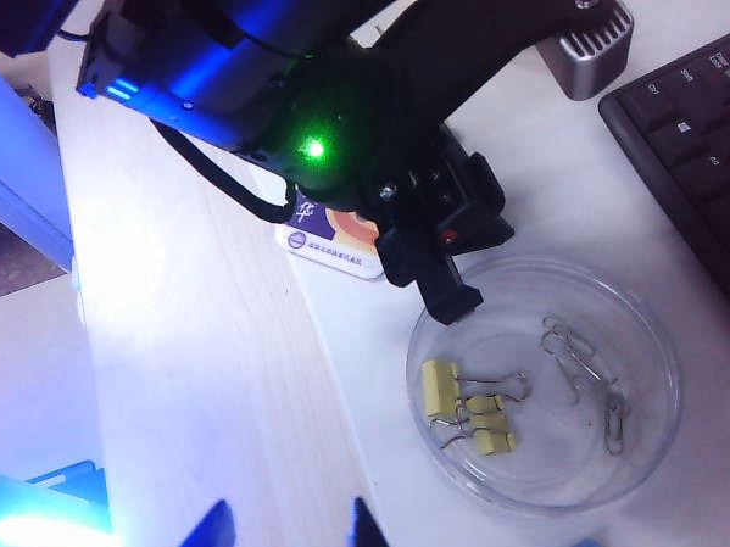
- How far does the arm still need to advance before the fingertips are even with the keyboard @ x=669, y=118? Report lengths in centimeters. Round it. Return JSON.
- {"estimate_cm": 24}
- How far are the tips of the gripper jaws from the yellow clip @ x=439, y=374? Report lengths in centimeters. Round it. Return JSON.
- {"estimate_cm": 18}
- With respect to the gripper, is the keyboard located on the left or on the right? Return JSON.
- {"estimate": "right"}
